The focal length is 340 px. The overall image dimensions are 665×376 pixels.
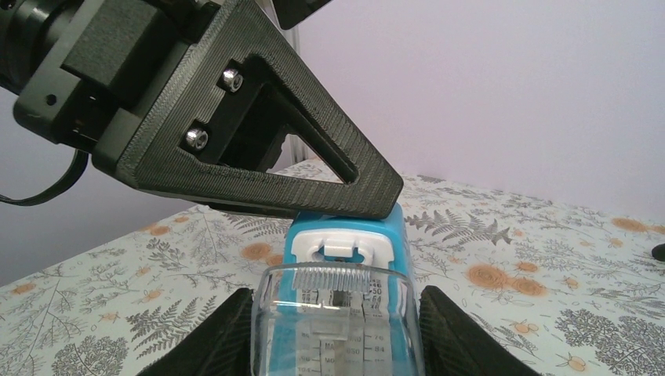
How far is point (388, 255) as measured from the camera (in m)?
0.11

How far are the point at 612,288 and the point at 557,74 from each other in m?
0.31

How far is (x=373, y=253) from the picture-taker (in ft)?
0.35

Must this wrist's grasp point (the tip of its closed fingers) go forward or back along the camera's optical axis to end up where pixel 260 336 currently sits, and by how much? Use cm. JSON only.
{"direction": "back", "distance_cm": 2.3}

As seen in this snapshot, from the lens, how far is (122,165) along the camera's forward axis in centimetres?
9.2

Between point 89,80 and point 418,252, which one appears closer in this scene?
point 89,80

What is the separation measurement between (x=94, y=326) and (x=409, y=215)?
422 mm

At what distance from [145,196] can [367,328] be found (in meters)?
0.60

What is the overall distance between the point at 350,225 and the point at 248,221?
1.477 ft

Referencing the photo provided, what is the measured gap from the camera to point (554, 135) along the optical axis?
52.2 cm

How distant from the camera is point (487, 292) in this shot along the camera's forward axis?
361mm

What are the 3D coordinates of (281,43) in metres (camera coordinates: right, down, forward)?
(-0.016, -0.045, 0.103)

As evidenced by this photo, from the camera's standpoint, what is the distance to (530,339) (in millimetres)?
303

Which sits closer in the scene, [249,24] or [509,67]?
[249,24]

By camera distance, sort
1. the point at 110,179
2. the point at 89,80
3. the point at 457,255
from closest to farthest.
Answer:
the point at 89,80 < the point at 457,255 < the point at 110,179

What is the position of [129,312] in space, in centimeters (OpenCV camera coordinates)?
(-21.9, 13.0, 35.7)

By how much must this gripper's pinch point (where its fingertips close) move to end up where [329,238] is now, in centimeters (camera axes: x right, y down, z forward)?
(-0.3, -1.9, 1.1)

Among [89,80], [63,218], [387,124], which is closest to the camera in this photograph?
[89,80]

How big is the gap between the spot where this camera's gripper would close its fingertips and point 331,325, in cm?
1.9

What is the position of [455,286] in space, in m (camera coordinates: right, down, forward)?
(0.135, 0.106, 0.374)

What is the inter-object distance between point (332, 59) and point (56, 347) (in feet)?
2.11

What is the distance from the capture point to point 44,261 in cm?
47.5

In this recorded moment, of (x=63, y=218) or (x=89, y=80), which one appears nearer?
(x=89, y=80)

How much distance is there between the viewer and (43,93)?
0.286 feet

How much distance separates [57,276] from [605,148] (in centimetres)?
77.0

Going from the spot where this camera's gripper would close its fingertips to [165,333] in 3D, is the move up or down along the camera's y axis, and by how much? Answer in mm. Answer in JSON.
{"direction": "down", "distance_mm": 106}

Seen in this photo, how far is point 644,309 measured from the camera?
33.0 cm
